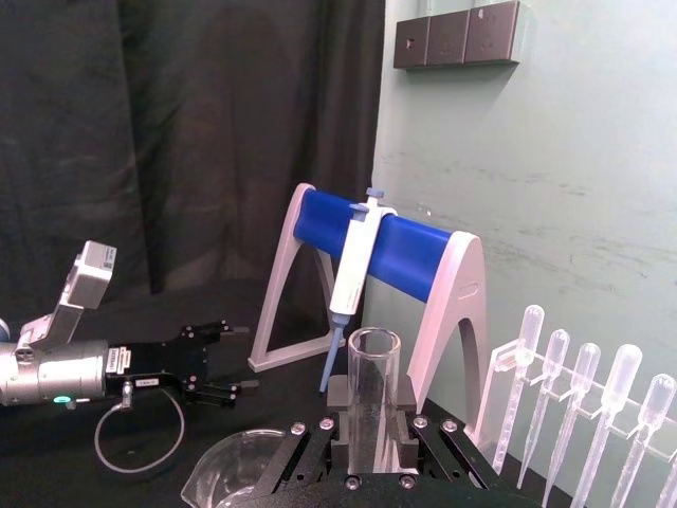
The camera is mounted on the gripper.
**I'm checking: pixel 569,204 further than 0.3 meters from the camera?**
Yes

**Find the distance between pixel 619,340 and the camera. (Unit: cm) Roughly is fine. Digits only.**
65

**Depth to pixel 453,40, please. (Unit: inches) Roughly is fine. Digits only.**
30

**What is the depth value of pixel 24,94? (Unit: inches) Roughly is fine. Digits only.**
25

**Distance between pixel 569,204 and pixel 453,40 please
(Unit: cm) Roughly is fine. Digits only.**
36

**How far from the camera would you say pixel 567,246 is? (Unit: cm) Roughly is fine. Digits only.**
68

